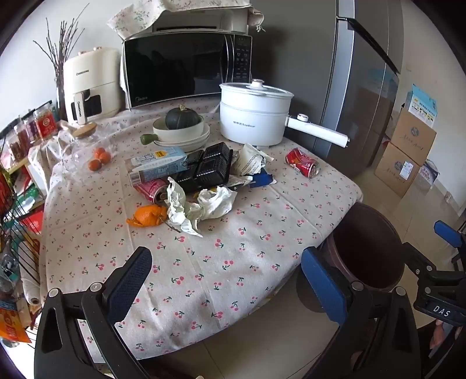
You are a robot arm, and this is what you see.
Between the microwave at pixel (186,67) and the black plastic tray at pixel (208,169), which is further from where the shot was taken?
the microwave
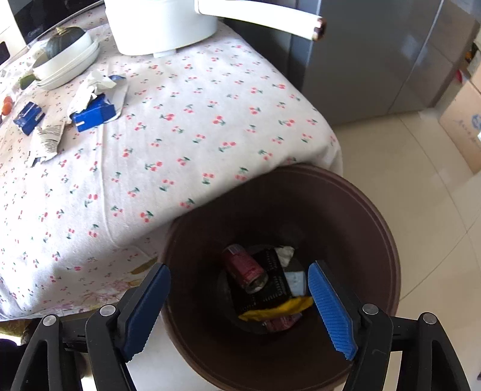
Between the yellow wrapper at pixel (280,306) and the round dark-brown plastic bin at pixel (375,216), which is further from where the shot was taken?
the yellow wrapper
